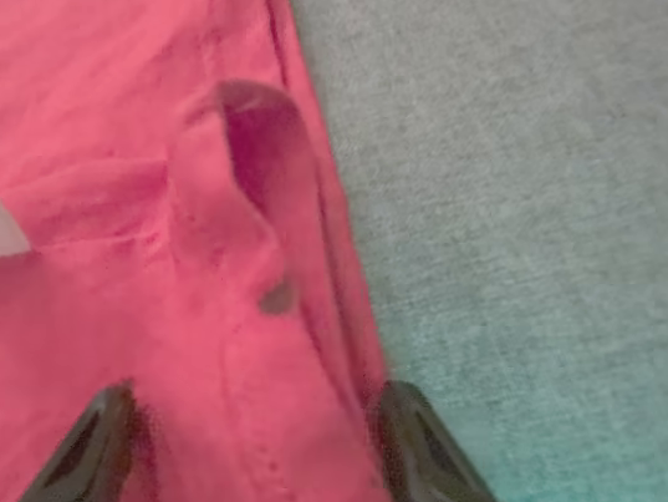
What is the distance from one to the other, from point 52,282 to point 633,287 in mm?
104

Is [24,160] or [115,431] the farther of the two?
[24,160]

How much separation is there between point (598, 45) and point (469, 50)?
0.083 ft

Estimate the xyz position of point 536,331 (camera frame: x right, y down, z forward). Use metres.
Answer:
(0.033, 0.013, 0.105)

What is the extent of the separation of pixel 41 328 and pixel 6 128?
61 mm

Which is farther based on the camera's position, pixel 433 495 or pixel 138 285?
pixel 138 285

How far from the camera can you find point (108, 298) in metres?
0.11

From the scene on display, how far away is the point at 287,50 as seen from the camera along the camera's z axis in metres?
0.15

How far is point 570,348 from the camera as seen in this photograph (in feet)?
0.34

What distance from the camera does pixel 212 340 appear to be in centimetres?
9.9

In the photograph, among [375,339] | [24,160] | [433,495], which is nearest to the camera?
[433,495]

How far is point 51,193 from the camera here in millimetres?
124

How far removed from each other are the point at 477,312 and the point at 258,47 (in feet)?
0.26

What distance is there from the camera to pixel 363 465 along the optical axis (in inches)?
3.34

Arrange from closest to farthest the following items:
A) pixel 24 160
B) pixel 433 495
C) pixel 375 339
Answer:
pixel 433 495
pixel 375 339
pixel 24 160

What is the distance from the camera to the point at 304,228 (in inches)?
4.43

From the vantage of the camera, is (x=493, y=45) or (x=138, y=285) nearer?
(x=138, y=285)

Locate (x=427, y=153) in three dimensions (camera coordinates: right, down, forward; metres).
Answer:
(0.018, -0.019, 0.130)

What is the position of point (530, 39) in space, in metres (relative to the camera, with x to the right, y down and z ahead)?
(0.041, -0.044, 0.145)

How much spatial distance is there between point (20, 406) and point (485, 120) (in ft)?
0.35

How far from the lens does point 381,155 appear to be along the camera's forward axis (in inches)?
5.16

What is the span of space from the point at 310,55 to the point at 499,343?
0.277ft

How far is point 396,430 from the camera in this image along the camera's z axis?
9.1 cm
